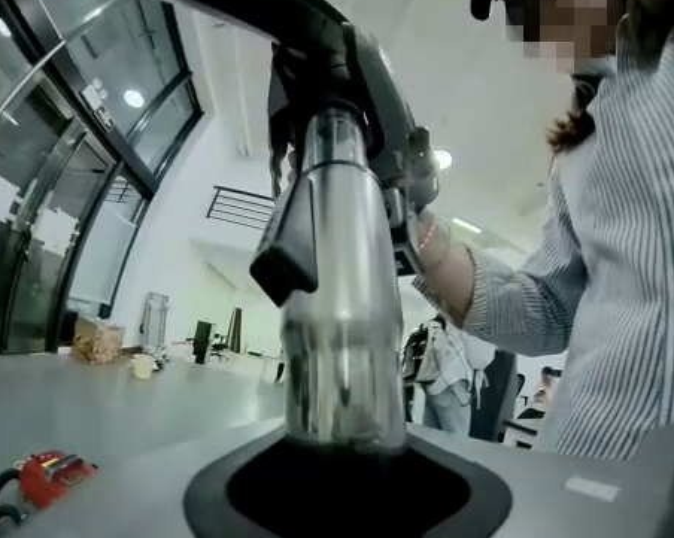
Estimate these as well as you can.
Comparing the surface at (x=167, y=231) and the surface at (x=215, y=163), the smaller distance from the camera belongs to the surface at (x=167, y=231).
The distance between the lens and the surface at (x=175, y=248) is 387 cm.
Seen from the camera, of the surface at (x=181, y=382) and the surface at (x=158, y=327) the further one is the surface at (x=158, y=327).
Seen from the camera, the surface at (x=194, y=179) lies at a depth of 400 cm.
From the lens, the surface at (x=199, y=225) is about 438 cm away.
